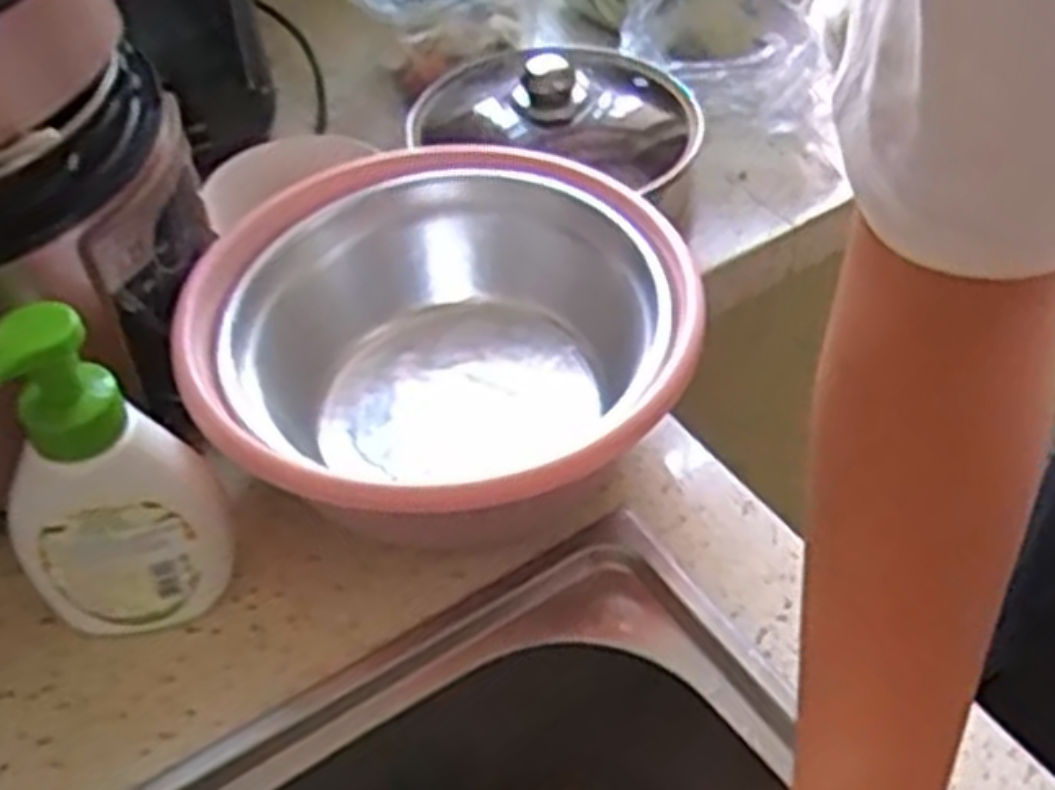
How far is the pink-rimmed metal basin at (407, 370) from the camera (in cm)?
71.0
